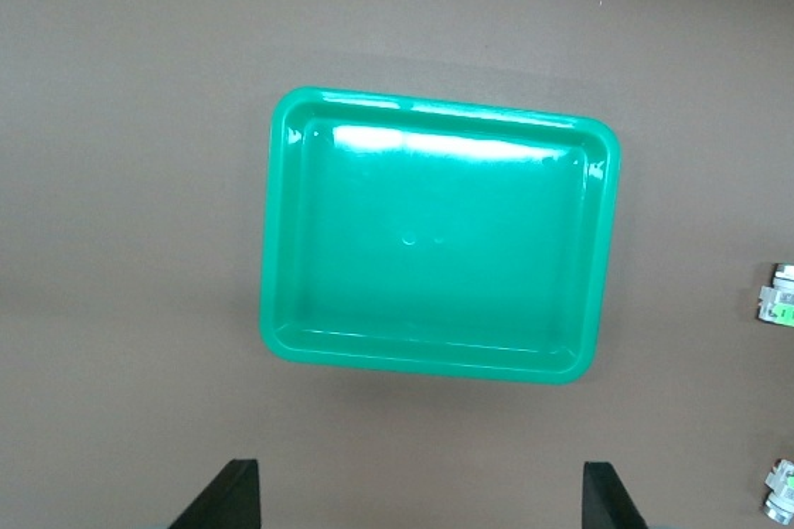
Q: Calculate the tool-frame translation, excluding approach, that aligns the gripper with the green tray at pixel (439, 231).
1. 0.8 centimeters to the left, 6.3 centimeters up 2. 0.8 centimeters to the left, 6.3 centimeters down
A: 1. 0.8 centimeters to the left, 6.3 centimeters up
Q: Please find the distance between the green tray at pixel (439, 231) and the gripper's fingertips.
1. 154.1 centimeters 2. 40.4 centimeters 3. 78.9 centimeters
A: 2. 40.4 centimeters
